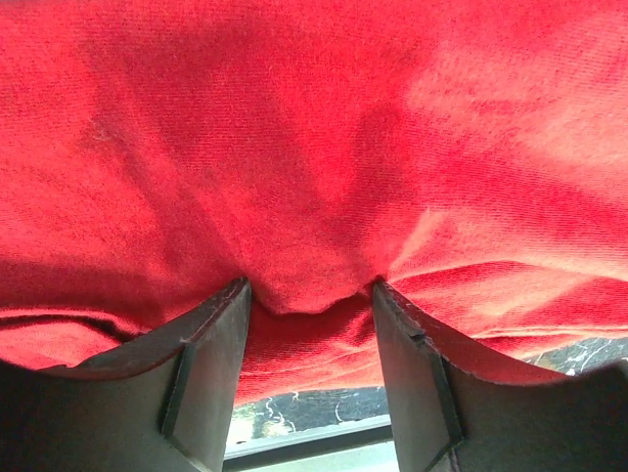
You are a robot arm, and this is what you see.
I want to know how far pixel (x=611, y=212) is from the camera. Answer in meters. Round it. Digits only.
0.14
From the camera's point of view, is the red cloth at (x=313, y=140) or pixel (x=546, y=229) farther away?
pixel (x=546, y=229)
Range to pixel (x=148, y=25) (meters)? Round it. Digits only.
0.09
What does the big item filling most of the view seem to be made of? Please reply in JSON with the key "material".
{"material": "fabric"}
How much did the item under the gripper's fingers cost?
I can't tell its price from a photo.
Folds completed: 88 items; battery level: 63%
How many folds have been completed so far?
88 items
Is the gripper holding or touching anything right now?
Yes, its fingertips are touching a red cloth, with a fold of it bunched between them.
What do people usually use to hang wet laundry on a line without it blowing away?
Clothespins
